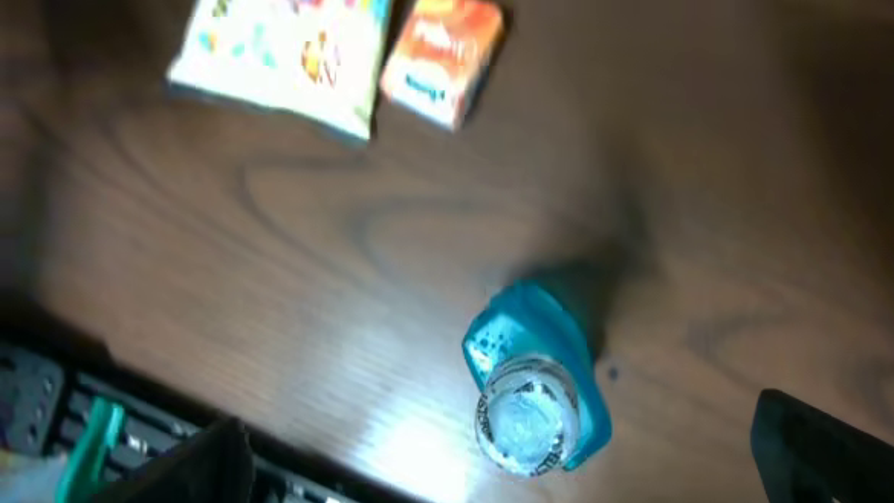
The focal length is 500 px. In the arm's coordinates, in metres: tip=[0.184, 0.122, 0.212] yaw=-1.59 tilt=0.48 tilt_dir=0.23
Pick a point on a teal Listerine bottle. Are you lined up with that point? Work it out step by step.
Teal Listerine bottle: at (541, 410)
Where the gripper would land: (507, 387)
Error right in the image ≈ 0.011 m
Error up in the image ≈ -0.006 m
Image right, in the arm's axes = (cos(yaw), sin(yaw)) = (cos(-1.59), sin(-1.59)) = (-0.019, -1.000)
Image up, in the arm's axes = (-sin(yaw), cos(yaw)) = (1.000, -0.019)
Move = error right × image right + error up × image up = 0.011 × (-0.019, -1.000) + (-0.006) × (1.000, -0.019) = (-0.006, -0.011) m
New position = tip + move = (0.184, 0.122) + (-0.006, -0.011) = (0.178, 0.111) m
Distance to move = √((-0.006)² + (-0.011)²) = 0.013 m
Lined up (within 0.02 m)? 0.013 < 0.02, so yes
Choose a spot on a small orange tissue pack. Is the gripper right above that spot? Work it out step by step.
Small orange tissue pack: at (453, 28)
Where the gripper would land: (507, 387)
Error right in the image ≈ -0.044 m
Error up in the image ≈ 0.181 m
Image right, in the arm's axes = (cos(yaw), sin(yaw)) = (cos(-1.59), sin(-1.59)) = (-0.019, -1.000)
Image up, in the arm's axes = (-sin(yaw), cos(yaw)) = (1.000, -0.019)
Move = error right × image right + error up × image up = -0.044 × (-0.019, -1.000) + 0.181 × (1.000, -0.019) = (0.182, 0.041) m
New position = tip + move = (0.184, 0.122) + (0.182, 0.041) = (0.366, 0.163) m
Distance to move = √(0.182² + 0.041²) = 0.187 m
Lined up (within 0.02 m)? 0.187 ≥ 0.02, so no
